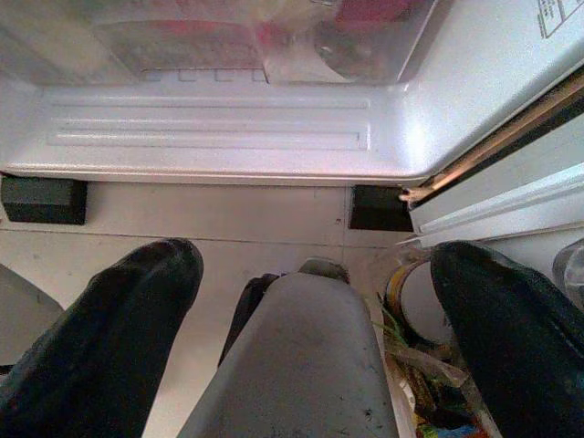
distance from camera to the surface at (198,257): 0.106 m.
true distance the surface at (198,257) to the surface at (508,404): 0.082 m.
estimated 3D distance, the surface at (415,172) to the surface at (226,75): 0.275 m.
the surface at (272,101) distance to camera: 0.486 m.
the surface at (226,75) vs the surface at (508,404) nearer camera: The surface at (508,404).
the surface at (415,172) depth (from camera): 0.444 m.
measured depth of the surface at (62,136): 0.501 m.
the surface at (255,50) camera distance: 0.428 m.
